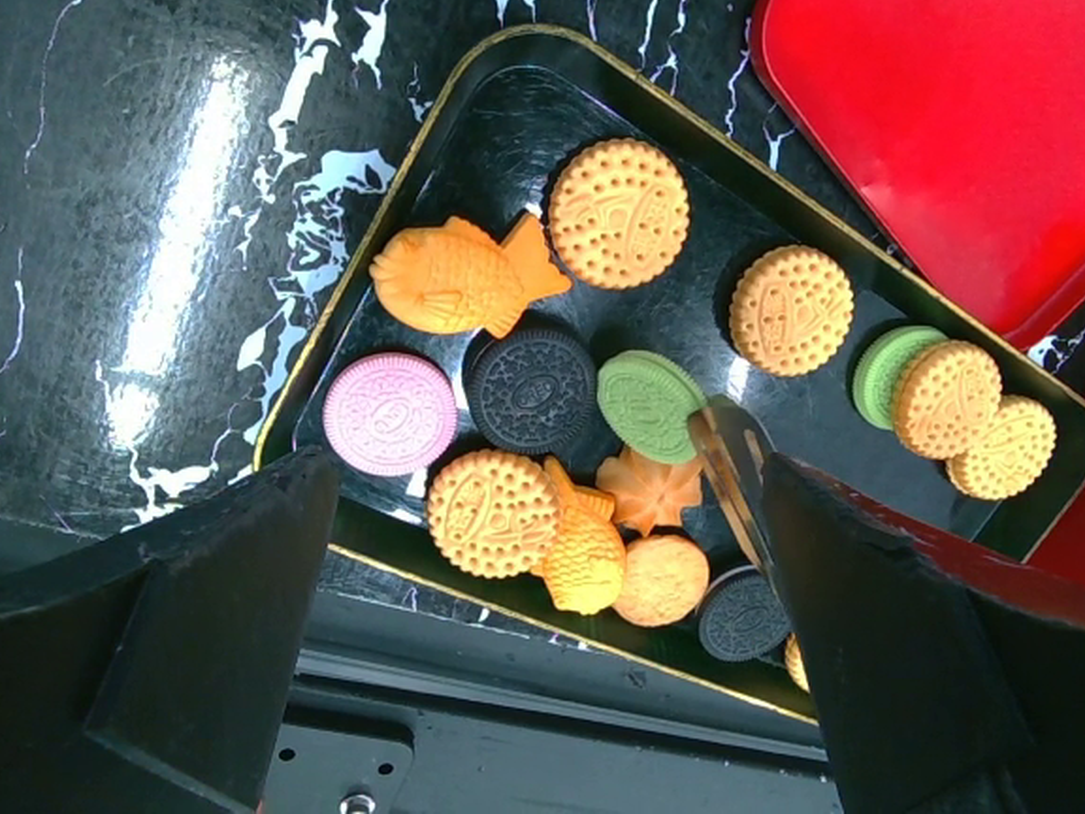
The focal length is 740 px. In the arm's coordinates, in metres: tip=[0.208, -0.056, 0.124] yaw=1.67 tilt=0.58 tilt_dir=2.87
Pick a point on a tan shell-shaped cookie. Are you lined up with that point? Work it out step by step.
Tan shell-shaped cookie: pixel (1004, 460)
Going straight down, the gripper lands at: (485, 333)
Offset right in the picture ≈ 0.221 m
Offset up in the picture ≈ -0.068 m
Picture right, in the arm's axes = (cos(yaw), sin(yaw)) = (cos(1.67), sin(1.67)) = (-0.099, 0.995)
Picture up, in the arm's axes = (-sin(yaw), cos(yaw)) = (-0.995, -0.099)
Move = offset right × picture right + offset up × picture up = 0.221 × (-0.099, 0.995) + (-0.068) × (-0.995, -0.099) = (0.046, 0.227) m
New position = tip + move = (0.208, -0.056) + (0.046, 0.227) = (0.254, 0.171) m
Distance to move = √(0.046² + 0.227²) = 0.232 m
Lined up (within 0.02 m)? 0.232 ≥ 0.02, so no
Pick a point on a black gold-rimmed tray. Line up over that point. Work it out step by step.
Black gold-rimmed tray: pixel (535, 93)
Going straight down, the gripper lands at: (485, 333)
Offset right in the picture ≈ 0.018 m
Offset up in the picture ≈ 0.075 m
Picture right, in the arm's axes = (cos(yaw), sin(yaw)) = (cos(1.67), sin(1.67)) = (-0.099, 0.995)
Picture up, in the arm's axes = (-sin(yaw), cos(yaw)) = (-0.995, -0.099)
Move = offset right × picture right + offset up × picture up = 0.018 × (-0.099, 0.995) + 0.075 × (-0.995, -0.099) = (-0.076, 0.010) m
New position = tip + move = (0.208, -0.056) + (-0.076, 0.010) = (0.132, -0.046) m
Distance to move = √((-0.076)² + 0.010²) = 0.077 m
Lined up already (within 0.02 m)? 0.077 ≥ 0.02, so no
